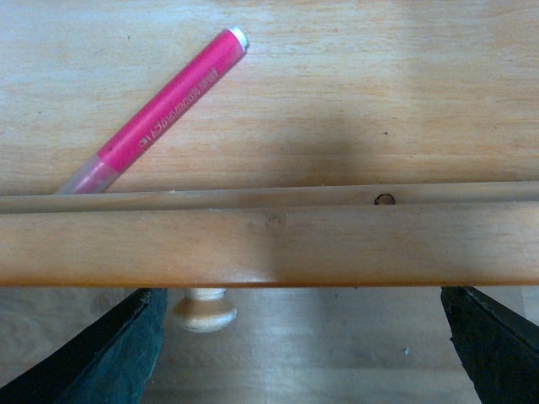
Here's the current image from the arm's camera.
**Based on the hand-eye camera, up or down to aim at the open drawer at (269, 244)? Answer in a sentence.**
From the wrist cam's viewpoint, getting the tool on the open drawer at (269, 244) means going up.

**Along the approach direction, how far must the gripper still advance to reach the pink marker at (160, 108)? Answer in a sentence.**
The axial distance from the jaws to the pink marker at (160, 108) is 7.5cm.

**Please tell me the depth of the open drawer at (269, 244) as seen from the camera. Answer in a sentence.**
From where the picture was taken, the open drawer at (269, 244) is about 6.8cm away.

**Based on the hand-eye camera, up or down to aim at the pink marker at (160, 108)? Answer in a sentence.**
In the wrist camera image, pointing straight at the pink marker at (160, 108) requires the gripper to move up.

